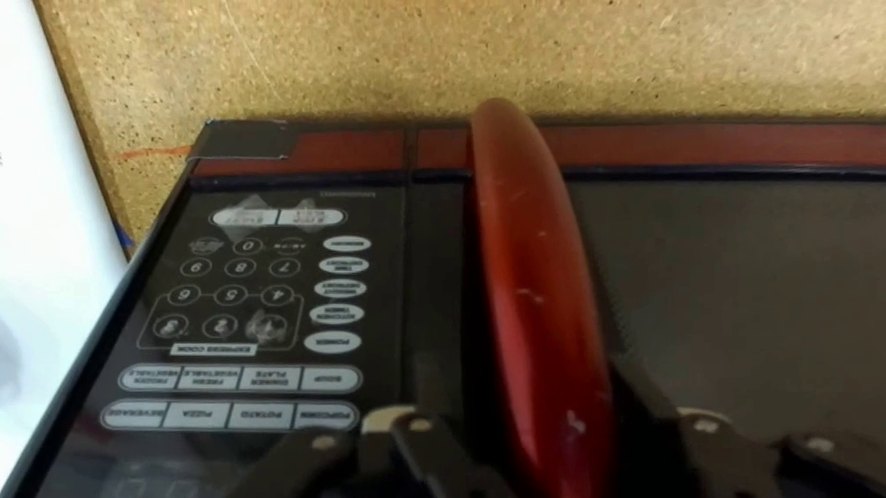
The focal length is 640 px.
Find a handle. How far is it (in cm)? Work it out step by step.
Location: (536, 268)
Opposite edges: (493, 323), (595, 307)
Apparent size = √((595 - 493)² + (323 - 307)²) = 103 px
True size ≈ 2.4 cm
Distance from the camera = focal length · true size / apparent size = 640 · 2.4 / 103 = 14.9 cm
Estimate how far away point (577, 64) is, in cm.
31.3
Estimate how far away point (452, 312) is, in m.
0.208
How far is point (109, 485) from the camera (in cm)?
15.9
